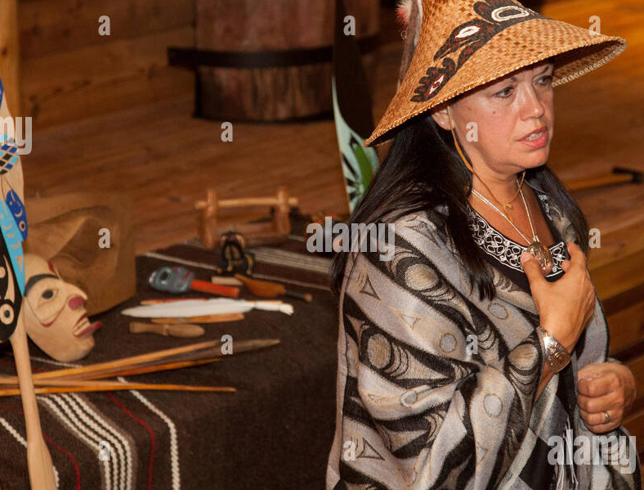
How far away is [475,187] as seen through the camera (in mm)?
2125

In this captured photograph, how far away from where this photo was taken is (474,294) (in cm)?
204

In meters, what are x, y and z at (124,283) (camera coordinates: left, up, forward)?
(0.45, -0.09, 3.41)

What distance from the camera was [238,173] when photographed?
4.79 metres

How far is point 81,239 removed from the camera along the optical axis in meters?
3.27

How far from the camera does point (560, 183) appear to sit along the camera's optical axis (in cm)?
232

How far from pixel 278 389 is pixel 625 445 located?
3.23ft

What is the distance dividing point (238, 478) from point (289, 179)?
1830 millimetres

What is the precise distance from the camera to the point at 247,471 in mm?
3025

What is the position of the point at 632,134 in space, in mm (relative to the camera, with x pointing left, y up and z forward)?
(-1100, 392, 5228)

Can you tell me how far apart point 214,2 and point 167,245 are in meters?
1.80

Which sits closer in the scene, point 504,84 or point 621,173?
point 504,84

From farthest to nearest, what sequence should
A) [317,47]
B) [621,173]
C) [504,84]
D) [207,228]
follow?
[317,47]
[621,173]
[207,228]
[504,84]

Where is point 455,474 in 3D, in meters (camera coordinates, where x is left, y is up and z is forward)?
(-0.18, -0.31, 2.01)

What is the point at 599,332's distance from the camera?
223cm

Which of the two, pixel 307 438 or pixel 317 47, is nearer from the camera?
pixel 307 438

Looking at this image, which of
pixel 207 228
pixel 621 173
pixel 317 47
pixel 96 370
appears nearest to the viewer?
pixel 96 370

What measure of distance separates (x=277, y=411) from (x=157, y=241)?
1100mm

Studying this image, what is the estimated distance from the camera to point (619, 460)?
88.8 inches

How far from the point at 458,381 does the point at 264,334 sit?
4.29ft

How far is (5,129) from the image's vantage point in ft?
6.80

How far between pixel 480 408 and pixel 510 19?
556mm
